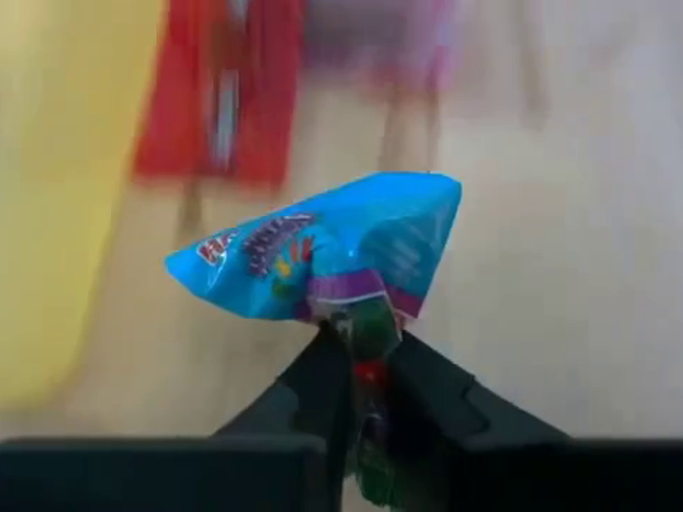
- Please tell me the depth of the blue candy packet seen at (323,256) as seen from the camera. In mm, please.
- 93 millimetres.
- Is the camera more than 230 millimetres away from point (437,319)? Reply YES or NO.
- NO.
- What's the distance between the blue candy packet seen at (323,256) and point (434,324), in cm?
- 6.3 centimetres.
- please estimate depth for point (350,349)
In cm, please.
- 9.0 centimetres.
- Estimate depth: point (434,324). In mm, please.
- 144 millimetres.
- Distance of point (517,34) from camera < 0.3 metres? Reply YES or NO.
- YES.
